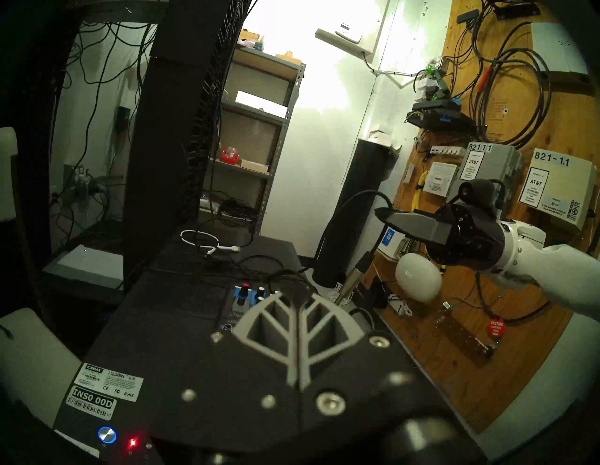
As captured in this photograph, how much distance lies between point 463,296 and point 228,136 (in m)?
1.791

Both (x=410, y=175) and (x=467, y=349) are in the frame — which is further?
(x=410, y=175)

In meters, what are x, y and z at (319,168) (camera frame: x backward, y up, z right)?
(-1.902, 0.527, 0.175)

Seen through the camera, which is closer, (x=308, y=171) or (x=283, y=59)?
(x=283, y=59)

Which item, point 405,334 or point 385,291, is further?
point 385,291

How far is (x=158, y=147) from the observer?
19.50 inches

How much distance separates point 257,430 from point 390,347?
1.95 inches

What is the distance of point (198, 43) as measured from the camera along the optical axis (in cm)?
43.6

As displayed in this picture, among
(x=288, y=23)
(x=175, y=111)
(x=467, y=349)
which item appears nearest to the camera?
(x=175, y=111)

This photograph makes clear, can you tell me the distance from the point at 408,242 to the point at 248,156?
4.294ft

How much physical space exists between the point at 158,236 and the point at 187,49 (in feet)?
1.494

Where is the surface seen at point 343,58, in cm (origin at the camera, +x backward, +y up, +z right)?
(-165.3, 136.3, 34.8)

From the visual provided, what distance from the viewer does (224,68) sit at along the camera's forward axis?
646 mm

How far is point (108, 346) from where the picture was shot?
221 millimetres

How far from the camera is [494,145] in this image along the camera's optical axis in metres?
0.796

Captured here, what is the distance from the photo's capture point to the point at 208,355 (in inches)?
2.56

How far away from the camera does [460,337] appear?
36.67 inches

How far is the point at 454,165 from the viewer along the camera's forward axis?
107.3 centimetres

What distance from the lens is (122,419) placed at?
0.513 ft

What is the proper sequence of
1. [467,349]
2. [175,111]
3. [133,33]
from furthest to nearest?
[133,33] → [467,349] → [175,111]

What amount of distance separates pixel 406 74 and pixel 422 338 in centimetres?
187.9

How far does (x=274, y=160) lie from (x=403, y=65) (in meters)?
1.385

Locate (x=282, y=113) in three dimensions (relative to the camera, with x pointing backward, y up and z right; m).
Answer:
(-1.454, 0.773, -0.106)
